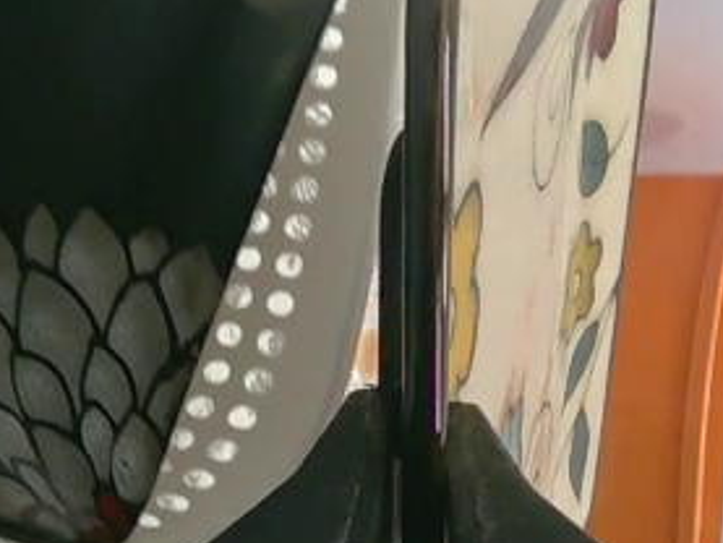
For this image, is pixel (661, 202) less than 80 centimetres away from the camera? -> Yes
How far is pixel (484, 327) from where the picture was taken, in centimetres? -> Approx. 15.3 centimetres
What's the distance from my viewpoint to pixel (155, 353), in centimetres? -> Approx. 21.7 centimetres
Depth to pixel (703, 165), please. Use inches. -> Approx. 29.0 inches
